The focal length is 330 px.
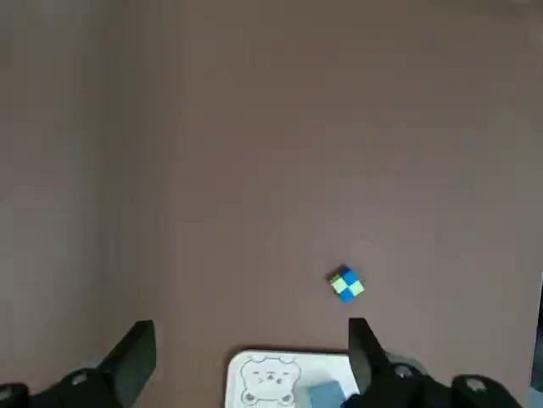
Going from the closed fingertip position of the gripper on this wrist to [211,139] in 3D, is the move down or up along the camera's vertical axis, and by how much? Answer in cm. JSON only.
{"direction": "up", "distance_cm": 15.8}

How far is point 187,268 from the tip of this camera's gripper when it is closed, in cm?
39.9

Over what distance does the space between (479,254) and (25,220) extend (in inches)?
29.62

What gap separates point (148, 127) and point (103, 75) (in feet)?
0.332

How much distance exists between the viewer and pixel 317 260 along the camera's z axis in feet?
1.804

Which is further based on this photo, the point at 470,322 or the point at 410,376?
the point at 470,322

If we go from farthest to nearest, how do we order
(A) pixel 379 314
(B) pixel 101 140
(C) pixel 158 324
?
(A) pixel 379 314
(C) pixel 158 324
(B) pixel 101 140

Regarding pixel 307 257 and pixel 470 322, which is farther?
pixel 470 322

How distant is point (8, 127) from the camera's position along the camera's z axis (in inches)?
19.16

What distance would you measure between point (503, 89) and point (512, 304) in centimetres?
38.0

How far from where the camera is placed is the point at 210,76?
0.509 meters

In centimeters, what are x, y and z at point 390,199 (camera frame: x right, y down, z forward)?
(19.9, -1.0, 55.2)

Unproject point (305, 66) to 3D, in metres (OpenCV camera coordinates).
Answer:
(0.052, -0.221, 0.521)

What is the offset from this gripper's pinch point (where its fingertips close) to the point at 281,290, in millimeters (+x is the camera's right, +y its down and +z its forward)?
(23, 87, 393)

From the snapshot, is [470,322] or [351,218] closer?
[351,218]

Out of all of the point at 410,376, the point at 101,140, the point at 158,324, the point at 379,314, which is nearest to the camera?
the point at 410,376

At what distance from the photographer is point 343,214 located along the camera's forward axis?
0.547m

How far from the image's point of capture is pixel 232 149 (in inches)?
20.51

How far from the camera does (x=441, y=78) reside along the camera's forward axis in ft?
1.783

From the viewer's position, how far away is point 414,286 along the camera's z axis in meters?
0.570

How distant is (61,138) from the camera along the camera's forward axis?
0.495 metres

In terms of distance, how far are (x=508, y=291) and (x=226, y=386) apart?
0.523m

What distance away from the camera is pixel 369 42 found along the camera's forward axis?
52.8 centimetres

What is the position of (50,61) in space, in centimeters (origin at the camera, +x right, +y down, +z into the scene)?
(-33.1, -21.4, 48.5)

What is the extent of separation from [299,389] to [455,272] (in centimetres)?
34.0

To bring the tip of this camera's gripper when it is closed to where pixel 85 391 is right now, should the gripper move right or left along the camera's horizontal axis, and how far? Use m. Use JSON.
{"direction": "left", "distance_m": 0.043}

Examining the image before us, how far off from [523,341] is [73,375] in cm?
74.8
